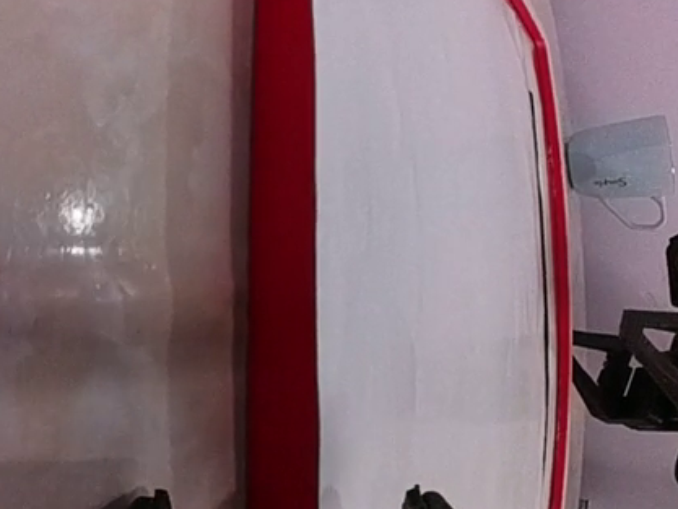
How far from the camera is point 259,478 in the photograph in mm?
116

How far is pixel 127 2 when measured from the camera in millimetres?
96

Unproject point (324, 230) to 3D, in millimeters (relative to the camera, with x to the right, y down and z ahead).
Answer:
(-4, -6, 141)

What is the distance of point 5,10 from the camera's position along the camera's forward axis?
74 millimetres

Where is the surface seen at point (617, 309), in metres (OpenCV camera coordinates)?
(0.356, 0.072, 0.677)

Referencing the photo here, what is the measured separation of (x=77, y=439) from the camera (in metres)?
0.08

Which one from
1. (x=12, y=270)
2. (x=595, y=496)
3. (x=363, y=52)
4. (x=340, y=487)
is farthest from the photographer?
(x=595, y=496)

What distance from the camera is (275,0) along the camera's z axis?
12.6 cm

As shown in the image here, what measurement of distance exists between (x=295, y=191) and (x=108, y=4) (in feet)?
0.17

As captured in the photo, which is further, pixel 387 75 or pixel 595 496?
pixel 595 496

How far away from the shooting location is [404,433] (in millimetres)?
176

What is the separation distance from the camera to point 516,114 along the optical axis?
333 mm

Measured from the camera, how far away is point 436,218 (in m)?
0.21

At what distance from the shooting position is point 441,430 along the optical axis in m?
0.20

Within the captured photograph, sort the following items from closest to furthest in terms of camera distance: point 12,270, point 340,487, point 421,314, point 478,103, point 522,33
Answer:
point 12,270 < point 340,487 < point 421,314 < point 478,103 < point 522,33

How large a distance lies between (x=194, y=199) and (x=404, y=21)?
0.12 m

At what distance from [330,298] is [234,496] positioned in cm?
5.4

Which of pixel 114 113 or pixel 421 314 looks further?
pixel 421 314

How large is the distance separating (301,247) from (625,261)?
67.2 centimetres

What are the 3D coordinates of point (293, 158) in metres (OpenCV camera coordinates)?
(-0.009, -0.020, 0.120)

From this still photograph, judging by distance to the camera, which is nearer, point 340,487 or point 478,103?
point 340,487

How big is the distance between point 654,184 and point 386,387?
478mm

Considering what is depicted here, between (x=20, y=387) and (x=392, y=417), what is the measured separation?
118 mm
